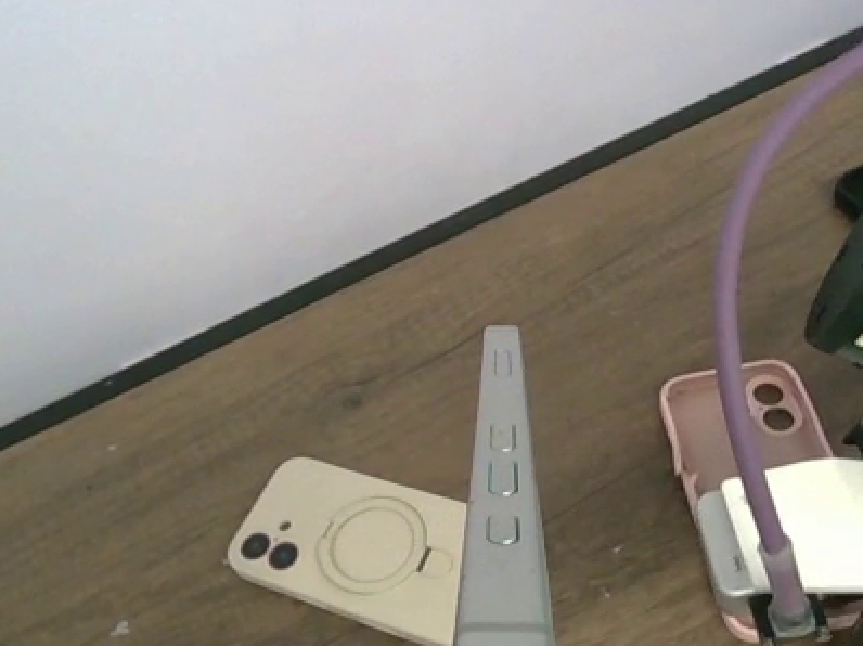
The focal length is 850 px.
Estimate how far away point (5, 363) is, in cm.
53.6
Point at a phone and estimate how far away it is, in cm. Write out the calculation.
Pixel: (365, 547)
Endpoints: (335, 611), (379, 479)
Apparent size = √((379 − 335)² + (611 − 479)²) = 139 px
Physical size ≈ 7.5 cm
Distance = focal length × physical size ÷ apparent size = 850 × 7.5 ÷ 139 = 45.9 cm
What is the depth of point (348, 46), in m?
0.491
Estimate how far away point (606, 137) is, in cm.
63.6
